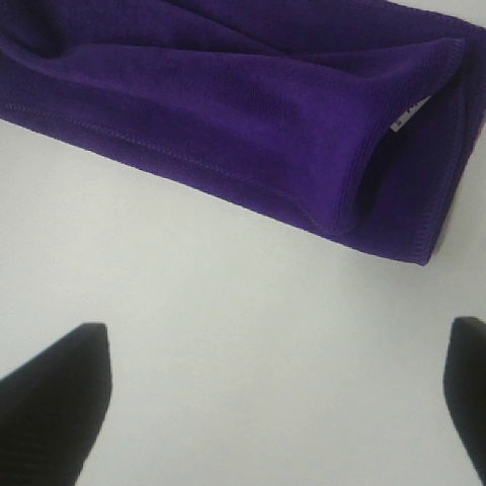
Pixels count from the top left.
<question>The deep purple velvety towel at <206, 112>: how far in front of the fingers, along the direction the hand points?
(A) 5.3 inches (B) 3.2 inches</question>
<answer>A</answer>
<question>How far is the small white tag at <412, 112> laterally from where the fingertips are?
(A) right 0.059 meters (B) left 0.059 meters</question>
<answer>A</answer>
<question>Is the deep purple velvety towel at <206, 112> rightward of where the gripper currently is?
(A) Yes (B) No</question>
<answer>B</answer>
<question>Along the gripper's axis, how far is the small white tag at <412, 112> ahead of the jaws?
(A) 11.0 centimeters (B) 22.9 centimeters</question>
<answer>A</answer>
